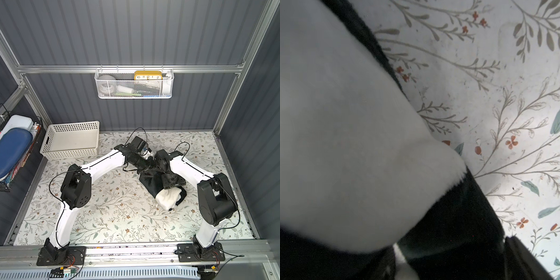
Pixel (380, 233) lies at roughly 77 mm from the camera.
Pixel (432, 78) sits 126 mm from the camera.
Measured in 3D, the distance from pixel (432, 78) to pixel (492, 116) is 56 mm.
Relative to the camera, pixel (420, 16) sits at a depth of 114 mm.
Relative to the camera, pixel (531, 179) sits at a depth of 168 mm.
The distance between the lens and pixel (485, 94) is 133 mm.
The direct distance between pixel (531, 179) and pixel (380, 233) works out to 160 mm.
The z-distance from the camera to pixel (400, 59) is 121 mm.
